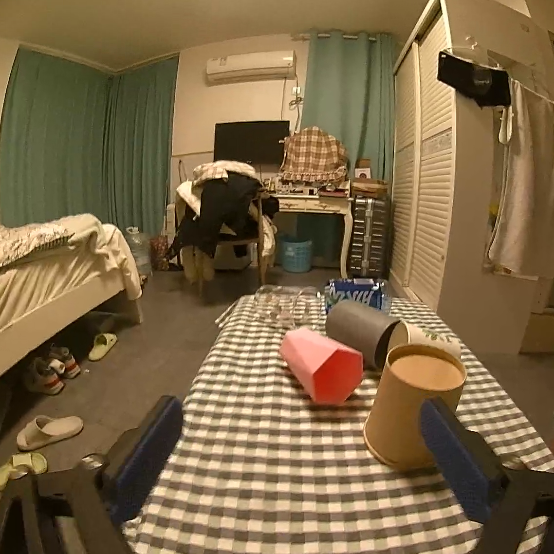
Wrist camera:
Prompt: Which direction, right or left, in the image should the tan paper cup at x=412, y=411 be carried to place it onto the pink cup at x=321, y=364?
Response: left

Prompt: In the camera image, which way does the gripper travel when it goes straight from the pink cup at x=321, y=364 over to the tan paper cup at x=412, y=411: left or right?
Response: right

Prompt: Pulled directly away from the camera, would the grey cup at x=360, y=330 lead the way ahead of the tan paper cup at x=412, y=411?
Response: yes

